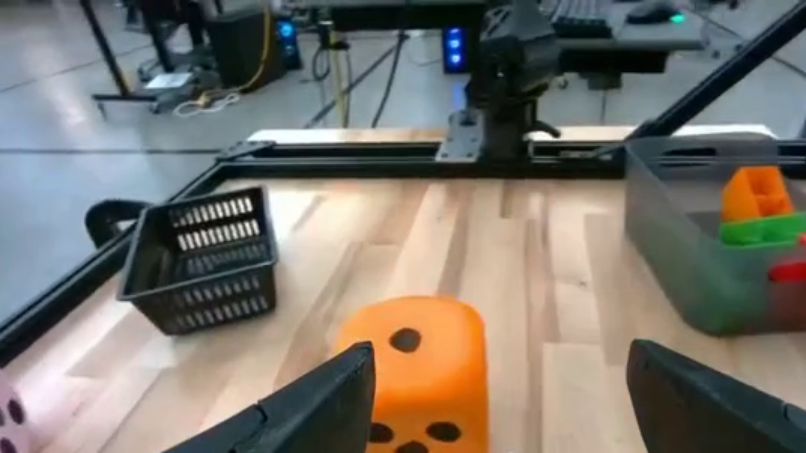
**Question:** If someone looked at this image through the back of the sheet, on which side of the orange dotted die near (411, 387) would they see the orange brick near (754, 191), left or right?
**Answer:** left

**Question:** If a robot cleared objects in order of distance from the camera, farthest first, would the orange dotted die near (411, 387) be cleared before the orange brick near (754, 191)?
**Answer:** no

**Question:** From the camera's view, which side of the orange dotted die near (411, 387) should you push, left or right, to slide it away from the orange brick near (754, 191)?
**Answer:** right

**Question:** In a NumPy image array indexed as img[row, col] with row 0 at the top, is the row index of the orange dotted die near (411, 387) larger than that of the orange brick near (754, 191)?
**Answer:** yes

